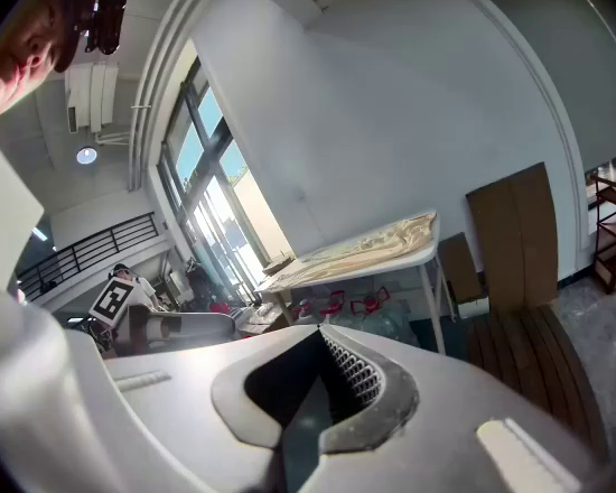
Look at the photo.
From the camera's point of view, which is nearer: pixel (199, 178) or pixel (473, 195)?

Pixel (473, 195)

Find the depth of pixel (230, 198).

238.6cm

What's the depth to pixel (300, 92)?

104.3cm

